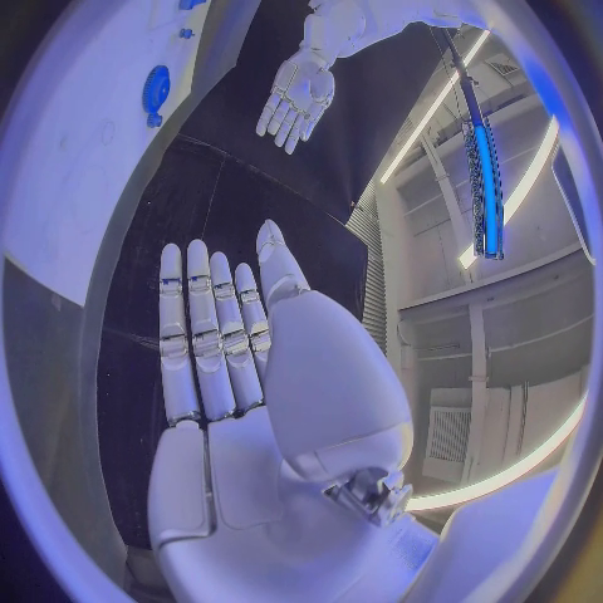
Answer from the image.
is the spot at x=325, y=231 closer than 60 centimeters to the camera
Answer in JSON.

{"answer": false}

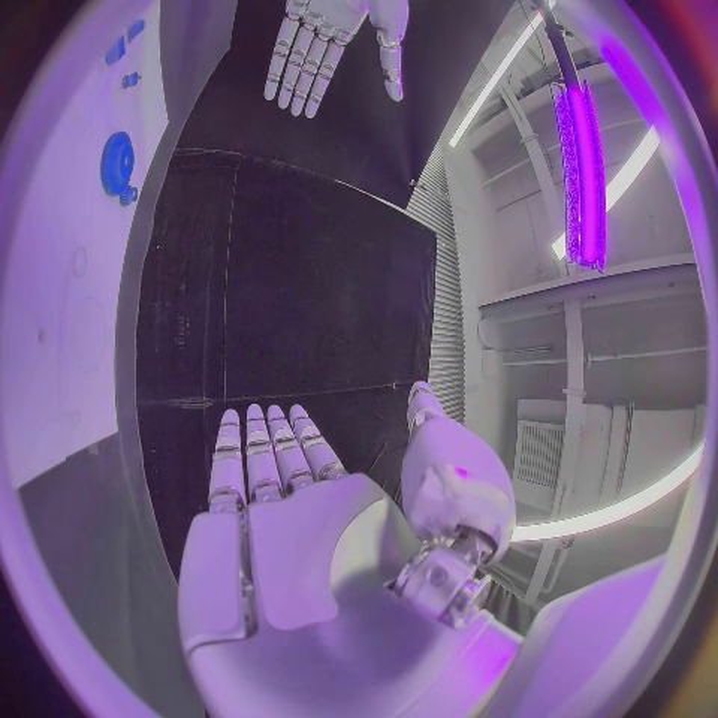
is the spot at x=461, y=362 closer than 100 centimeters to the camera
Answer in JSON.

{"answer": false}

